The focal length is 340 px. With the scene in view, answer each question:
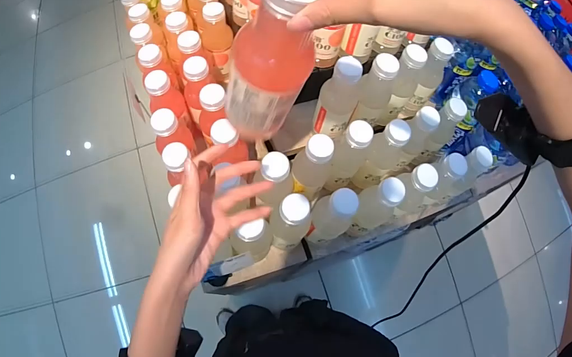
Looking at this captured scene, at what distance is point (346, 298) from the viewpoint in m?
1.49

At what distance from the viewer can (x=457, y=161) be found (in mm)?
505

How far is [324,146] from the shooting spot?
1.598 ft

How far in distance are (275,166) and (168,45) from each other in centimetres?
38.7

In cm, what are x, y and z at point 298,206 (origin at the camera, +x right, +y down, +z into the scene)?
(1.7, 3.7, 45.2)

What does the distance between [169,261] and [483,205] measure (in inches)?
75.54

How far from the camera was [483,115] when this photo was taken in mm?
228

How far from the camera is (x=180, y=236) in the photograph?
29.2 cm

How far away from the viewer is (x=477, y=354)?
139.0cm

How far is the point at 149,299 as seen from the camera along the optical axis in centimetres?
28.8

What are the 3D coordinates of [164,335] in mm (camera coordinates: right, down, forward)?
(-118, 155, 299)

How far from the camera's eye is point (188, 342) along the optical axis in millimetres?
352

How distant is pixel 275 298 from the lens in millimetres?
1353

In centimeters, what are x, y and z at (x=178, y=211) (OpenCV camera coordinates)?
(-9.7, 2.9, 29.7)

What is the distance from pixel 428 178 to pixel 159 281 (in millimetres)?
397

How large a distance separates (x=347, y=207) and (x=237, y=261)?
17.1cm
